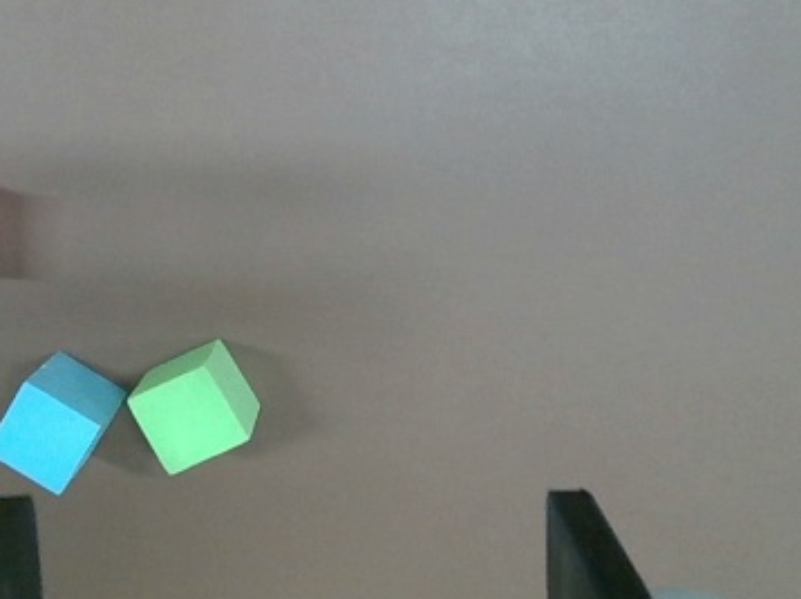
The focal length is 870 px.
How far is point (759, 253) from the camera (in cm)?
59.6
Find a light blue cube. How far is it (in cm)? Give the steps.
Location: (57, 421)
Endpoints: (22, 475), (87, 370)
Span in pixels = √((87 − 22)² + (475 − 370)²) = 123 px
Physical span ≈ 7.9 cm
Depth = focal length × physical span ÷ span in pixels = 870 × 7.9 ÷ 123 = 55.9 cm
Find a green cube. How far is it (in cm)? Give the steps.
Location: (195, 407)
Endpoints: (144, 432), (244, 382)
Span in pixels = √((244 − 144)² + (432 − 382)²) = 112 px
Physical span ≈ 7.3 cm
Depth = focal length × physical span ÷ span in pixels = 870 × 7.3 ÷ 112 = 56.7 cm
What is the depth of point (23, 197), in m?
0.608
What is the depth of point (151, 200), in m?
0.606
